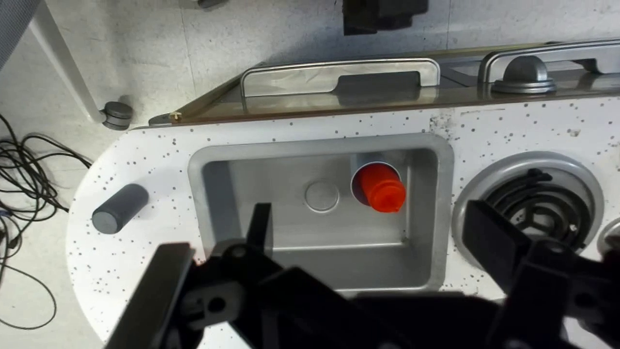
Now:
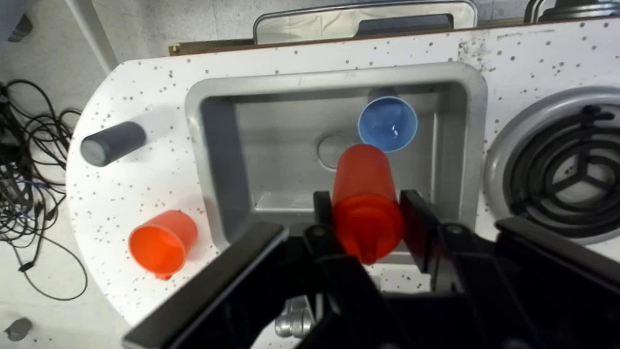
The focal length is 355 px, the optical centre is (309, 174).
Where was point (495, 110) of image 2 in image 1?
[460, 170]
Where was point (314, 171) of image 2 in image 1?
[302, 214]
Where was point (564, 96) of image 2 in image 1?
[514, 161]
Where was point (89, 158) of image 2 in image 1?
[102, 228]
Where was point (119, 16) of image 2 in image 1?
[85, 41]
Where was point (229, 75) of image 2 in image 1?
[229, 143]
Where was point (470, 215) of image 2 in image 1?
[441, 255]
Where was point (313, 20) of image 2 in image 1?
[296, 75]
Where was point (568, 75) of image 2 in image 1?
[516, 143]
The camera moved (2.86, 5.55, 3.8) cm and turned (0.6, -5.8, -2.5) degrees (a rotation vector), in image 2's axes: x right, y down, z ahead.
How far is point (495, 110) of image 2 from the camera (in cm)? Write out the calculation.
In image 1: (460, 170)
Lens distortion: small
With the camera's turn undone = (460, 170) rotated by (-0.6, 5.8, 2.5) degrees = (504, 181)
Disparity in y = 181 − 110 = 71 px
Pixels from centre = 181 − 174 = 7 px
Depth = (focal length × move down − pixels from centre × move ahead) / disparity = (355 × 5.55 − 7 × 3.8) / 71 = (1970.25 − 26.6) / 71 = 1943.65 / 71 = 27.4 cm
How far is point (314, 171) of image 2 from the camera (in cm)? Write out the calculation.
In image 1: (302, 214)
Lens distortion: small
With the camera's turn undone = (302, 214) rotated by (-0.6, 5.8, 2.5) degrees = (336, 218)
Disparity in y = 218 − 171 = 47 px
Pixels from centre = 218 − 174 = 44 px
Depth = (focal length × move down − pixels from centre × move ahead) / disparity = (355 × 5.55 − 44 × 3.8) / 47 = (1970.25 − 167.2) / 47 = 1803.05 / 47 = 38.4 cm
